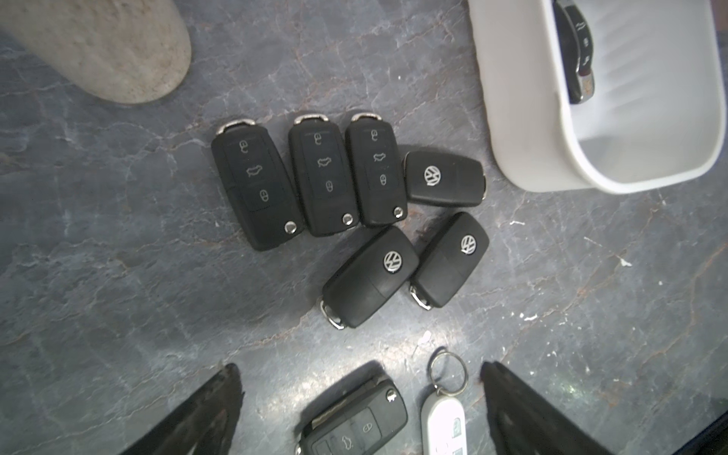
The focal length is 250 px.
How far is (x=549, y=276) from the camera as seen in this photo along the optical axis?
217 mm

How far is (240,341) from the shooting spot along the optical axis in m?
0.149

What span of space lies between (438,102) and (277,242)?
151 mm

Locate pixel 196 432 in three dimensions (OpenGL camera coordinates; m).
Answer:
(-0.045, -0.052, -0.069)

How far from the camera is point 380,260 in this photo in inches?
6.19

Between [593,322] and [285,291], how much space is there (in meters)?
0.270

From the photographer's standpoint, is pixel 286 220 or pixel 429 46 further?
pixel 429 46

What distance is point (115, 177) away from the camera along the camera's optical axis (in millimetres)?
135

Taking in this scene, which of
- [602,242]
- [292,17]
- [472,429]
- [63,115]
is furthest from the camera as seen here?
[602,242]

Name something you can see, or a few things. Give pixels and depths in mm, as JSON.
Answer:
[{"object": "white fob", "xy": [444, 421], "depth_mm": 172}, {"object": "loose black flip key", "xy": [354, 418], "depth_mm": 150}]

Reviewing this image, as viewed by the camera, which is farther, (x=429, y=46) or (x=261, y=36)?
(x=429, y=46)

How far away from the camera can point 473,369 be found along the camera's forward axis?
0.193 meters

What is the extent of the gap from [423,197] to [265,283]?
112 millimetres

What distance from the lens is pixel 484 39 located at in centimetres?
18.4

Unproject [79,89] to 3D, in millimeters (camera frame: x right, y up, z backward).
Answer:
(-147, 69, -132)

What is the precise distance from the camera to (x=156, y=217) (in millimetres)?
139

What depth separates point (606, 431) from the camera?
0.754 ft

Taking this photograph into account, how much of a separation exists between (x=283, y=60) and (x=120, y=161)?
0.107m
